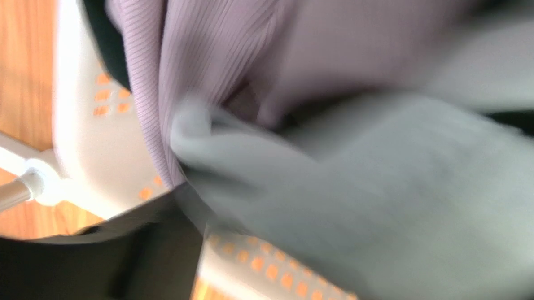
Prompt: Is the lilac garment at <216, 31> positioned less than 5 in from the arm's fingertips?
Response: Yes.

